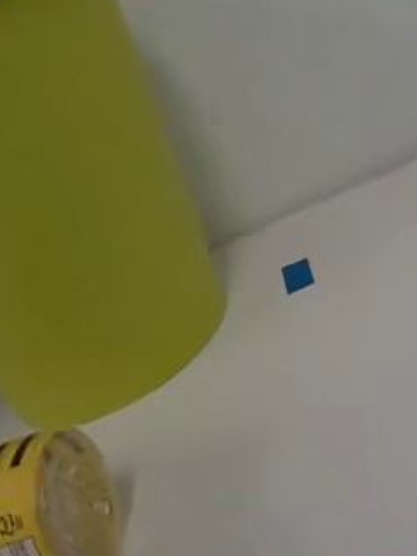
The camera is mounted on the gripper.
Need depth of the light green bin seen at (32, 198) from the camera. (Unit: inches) Looks like 13.5 in.
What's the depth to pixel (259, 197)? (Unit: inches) I'd estimate 21.1 in.
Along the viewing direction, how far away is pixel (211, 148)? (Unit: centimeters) About 51.6 cm.
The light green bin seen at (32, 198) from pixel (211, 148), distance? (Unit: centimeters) roughly 20.4 cm
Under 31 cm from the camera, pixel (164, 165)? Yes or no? No.
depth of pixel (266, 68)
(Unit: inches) That's 19.3 in.
